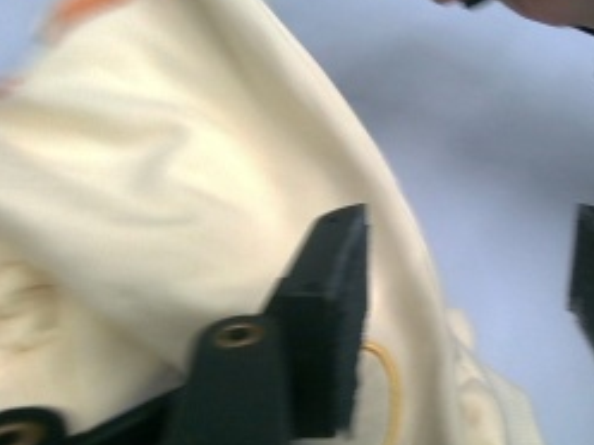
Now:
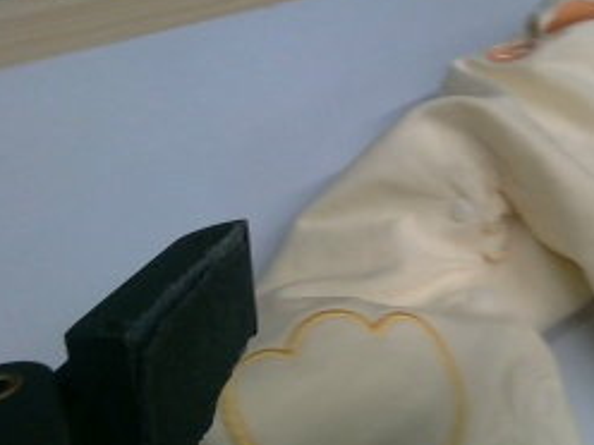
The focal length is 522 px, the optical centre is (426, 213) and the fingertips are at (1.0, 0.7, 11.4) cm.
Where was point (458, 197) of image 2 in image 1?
out of view
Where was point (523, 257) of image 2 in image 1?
[74, 329]
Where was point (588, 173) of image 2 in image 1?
[86, 204]
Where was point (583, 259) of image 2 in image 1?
[101, 308]
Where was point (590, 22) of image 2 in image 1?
[99, 16]
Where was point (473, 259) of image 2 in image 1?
out of view
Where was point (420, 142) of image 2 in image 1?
out of view
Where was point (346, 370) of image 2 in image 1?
out of view
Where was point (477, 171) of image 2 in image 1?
out of view
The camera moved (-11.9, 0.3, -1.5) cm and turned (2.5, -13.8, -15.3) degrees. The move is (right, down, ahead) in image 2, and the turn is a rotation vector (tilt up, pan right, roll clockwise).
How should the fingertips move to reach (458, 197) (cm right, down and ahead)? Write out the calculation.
In image 1: out of view, so can't triangulate
Depth by eye ≈ 20.5 cm
Right of the camera = (x - centre x) × depth / focal length = (458 - 426) × 20.5 / 522 = 1.3 cm
Down from the camera = (y - centre y) × depth / focal length = (197 - 213) × 20.5 / 522 = -0.6 cm
From the fingertips = (right, down, depth) - fingertips = (1.3, -0.6, 20.5) - (1.0, 0.7, 11.4) = (0.3, -1.3, 9.1) cm
Between the fingers? no
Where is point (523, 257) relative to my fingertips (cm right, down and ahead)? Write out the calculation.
In image 1: (74, 329)
Lens distortion: small
With the camera's turn undone = (74, 329) rotated by (-2.5, 13.8, 15.3) degrees = (213, 267)
Disparity in x = 213 - 523 = -310 px
Pixels from centre = 213 - 426 = -213 px
Depth = (focal length × move right - pixels from centre × move ahead) / disparity = (522 × (-11.9) - (-213) × (-1.5)) / (-310) = (-6211.8 - 319.5) / (-310) = -6531.3 / (-310) = 21.1 cm
Right of the camera = (x - centre x) × depth / focal length = (523 - 426) × 21.1 / 522 = 3.9 cm
Down from the camera = (y - centre y) × depth / focal length = (257 - 213) × 21.1 / 522 = 1.8 cm
From the fingertips = (right, down, depth) - fingertips = (3.9, 1.8, 21.1) - (1.0, 0.7, 11.4) = (2.9, 1.1, 9.7) cm
Between the fingers? no
